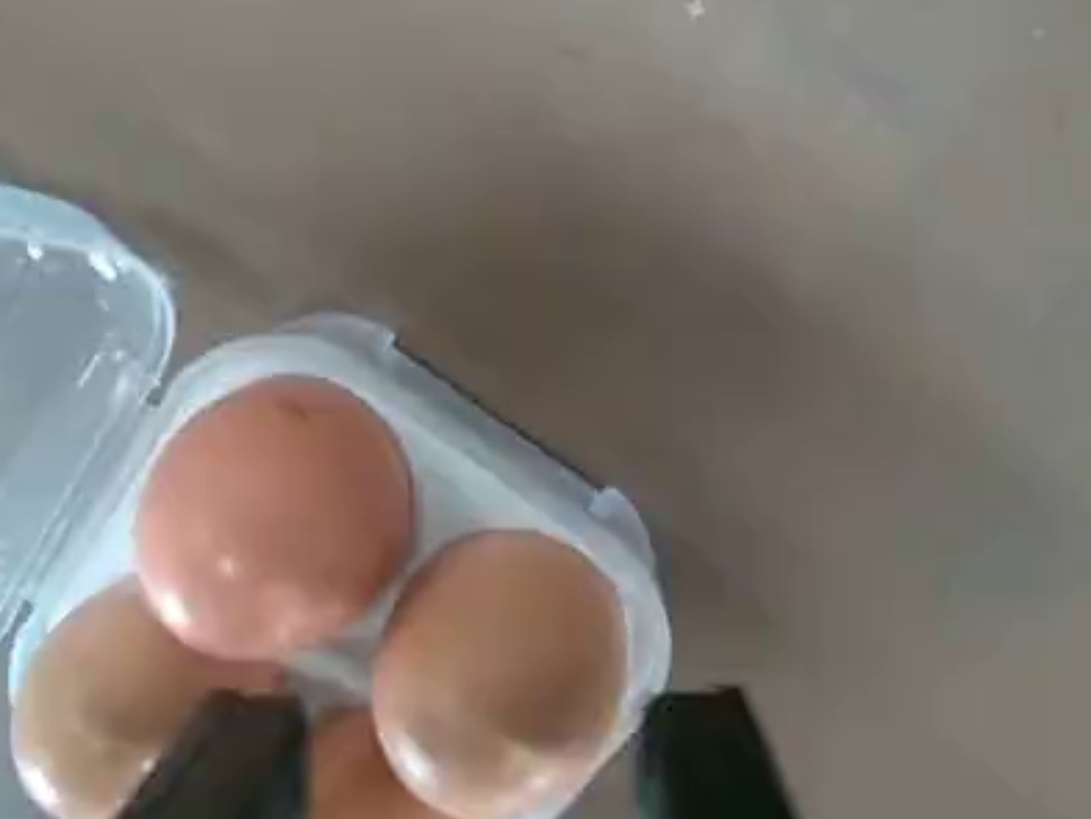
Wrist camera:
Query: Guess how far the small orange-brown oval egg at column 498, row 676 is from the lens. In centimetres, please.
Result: 17.1
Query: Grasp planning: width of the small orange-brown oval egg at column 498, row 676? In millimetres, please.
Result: 40
